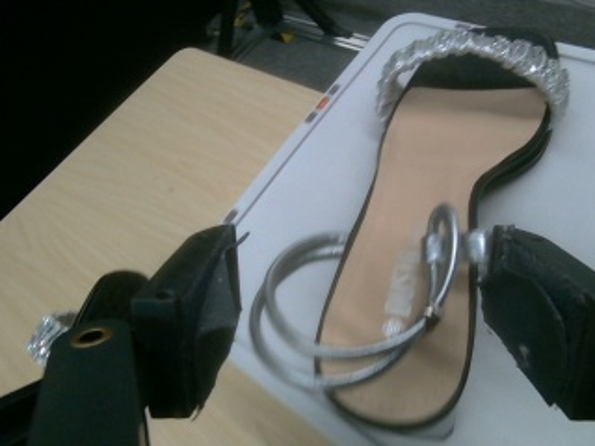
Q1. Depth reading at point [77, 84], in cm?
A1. 69.2

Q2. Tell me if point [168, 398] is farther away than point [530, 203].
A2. No

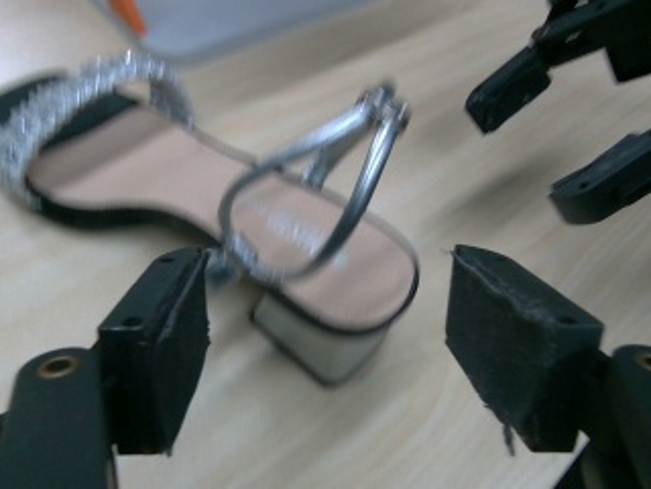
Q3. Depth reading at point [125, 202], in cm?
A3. 21.8

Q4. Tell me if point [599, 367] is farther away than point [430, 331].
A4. No

